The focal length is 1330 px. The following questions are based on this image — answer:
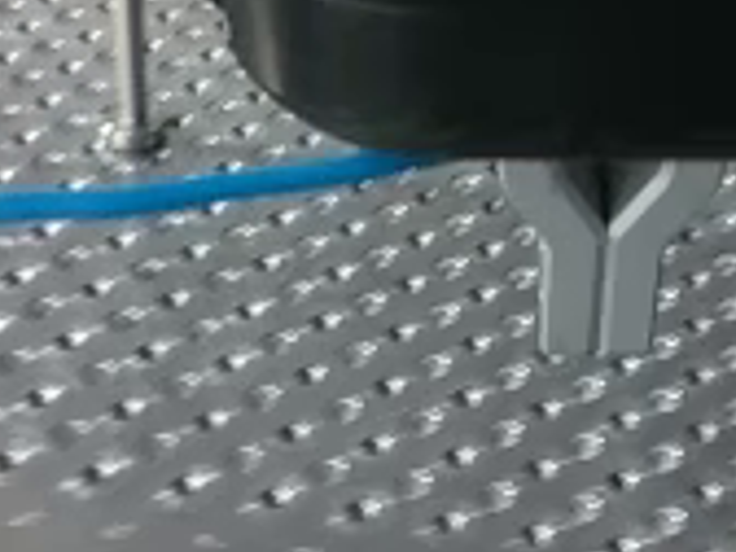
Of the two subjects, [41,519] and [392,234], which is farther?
[392,234]

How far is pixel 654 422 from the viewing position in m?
0.332

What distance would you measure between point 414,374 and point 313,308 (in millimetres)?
35

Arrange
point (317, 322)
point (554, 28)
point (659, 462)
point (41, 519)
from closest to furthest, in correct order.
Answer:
point (554, 28) < point (41, 519) < point (659, 462) < point (317, 322)

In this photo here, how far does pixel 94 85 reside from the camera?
43.2 cm

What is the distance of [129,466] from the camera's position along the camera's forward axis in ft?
1.027

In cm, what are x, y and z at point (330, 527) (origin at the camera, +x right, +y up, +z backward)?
(-0.8, -5.6, -30.2)

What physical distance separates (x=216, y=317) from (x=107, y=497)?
0.064m

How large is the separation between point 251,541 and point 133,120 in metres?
0.155

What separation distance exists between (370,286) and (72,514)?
10.4 cm

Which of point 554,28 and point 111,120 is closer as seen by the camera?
point 554,28

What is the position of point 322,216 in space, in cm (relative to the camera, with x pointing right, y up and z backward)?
(-1.3, 1.7, -38.7)

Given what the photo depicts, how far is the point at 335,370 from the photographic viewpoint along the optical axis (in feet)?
1.115

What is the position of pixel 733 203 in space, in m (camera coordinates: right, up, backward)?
(0.114, 0.022, -0.406)

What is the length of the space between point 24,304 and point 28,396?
0.106ft

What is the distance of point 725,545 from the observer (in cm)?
30.4

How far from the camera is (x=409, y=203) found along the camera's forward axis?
395 millimetres

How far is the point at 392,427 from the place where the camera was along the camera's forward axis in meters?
0.326

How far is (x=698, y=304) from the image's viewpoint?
0.368 m

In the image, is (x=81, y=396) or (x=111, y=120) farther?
(x=111, y=120)

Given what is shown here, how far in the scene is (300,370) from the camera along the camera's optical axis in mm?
340

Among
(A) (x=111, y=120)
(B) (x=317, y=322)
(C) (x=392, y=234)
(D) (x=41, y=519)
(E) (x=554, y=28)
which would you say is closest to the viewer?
(E) (x=554, y=28)

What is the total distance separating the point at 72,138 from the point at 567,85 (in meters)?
0.330
